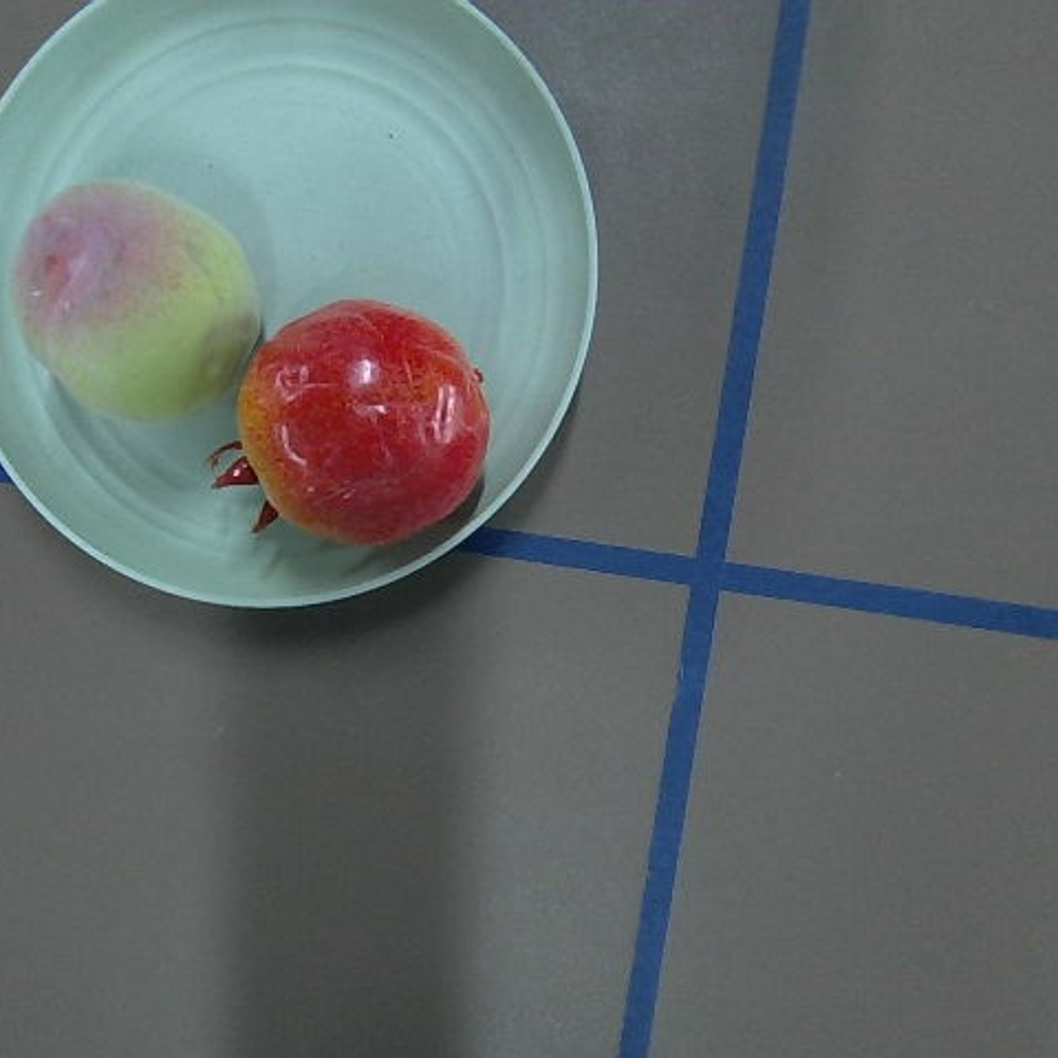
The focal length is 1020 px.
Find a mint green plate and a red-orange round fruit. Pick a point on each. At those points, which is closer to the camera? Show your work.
Mint green plate: pixel (378, 144), depth ≈ 36.6 cm
Red-orange round fruit: pixel (362, 406), depth ≈ 29.7 cm
Compare the depths: 29.7 < 36.6
Closer: red-orange round fruit
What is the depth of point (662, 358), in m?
0.36
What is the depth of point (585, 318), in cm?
34.1
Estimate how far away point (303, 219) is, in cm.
37.1
